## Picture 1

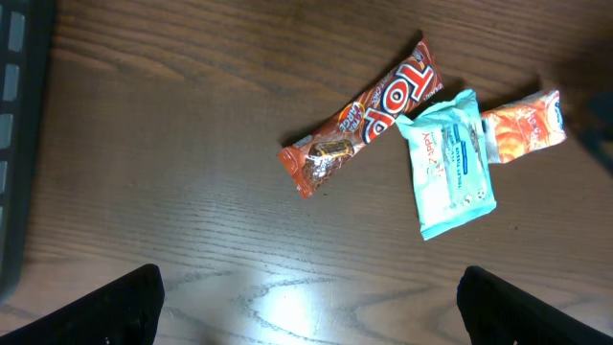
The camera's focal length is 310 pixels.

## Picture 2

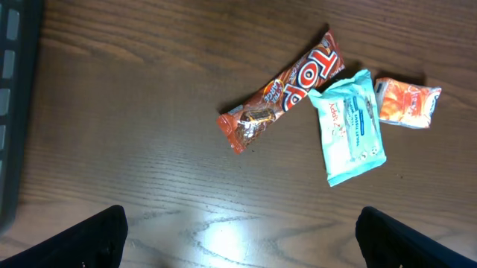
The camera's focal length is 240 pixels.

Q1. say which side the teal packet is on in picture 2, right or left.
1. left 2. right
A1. 2.

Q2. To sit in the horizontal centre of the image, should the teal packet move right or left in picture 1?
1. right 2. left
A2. 2.

